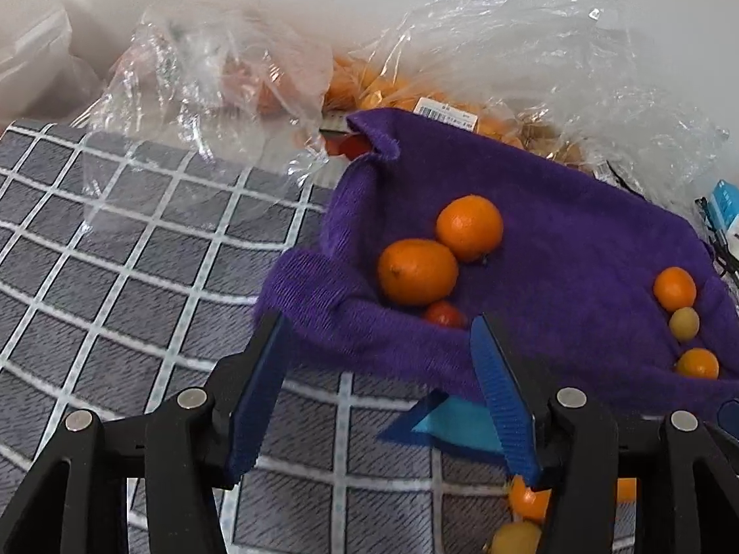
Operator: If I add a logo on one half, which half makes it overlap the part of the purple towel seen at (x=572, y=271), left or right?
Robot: right
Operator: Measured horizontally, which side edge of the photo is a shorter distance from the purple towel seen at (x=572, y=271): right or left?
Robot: right
